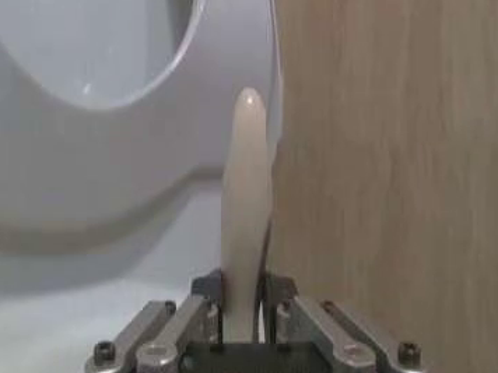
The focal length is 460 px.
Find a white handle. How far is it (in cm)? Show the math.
Position in the image: (249, 171)
Edge pixels: (221, 215), (270, 215)
Span in the image = 270 − 221 = 49 px
Real span ≈ 2.1 cm
Distance = focal length × real span / span in the image = 460 × 2.1 / 49 = 19.7 cm
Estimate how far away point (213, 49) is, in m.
0.383
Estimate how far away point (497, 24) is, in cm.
58.1
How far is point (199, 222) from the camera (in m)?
0.390
